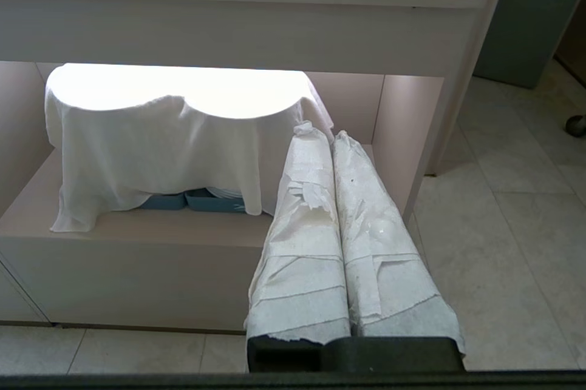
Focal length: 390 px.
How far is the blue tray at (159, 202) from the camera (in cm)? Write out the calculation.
Physical span ≈ 9.5 cm
Endpoints: (142, 204), (186, 201)
Apparent span = √((186 − 142)² + (204 − 201)²) = 44 px
Depth = focal length × physical span / apparent span = 390 × 9.5 / 44 = 84.2 cm
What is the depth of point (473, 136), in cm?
172.9
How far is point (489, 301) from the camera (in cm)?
117.7
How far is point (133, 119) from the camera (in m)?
0.742
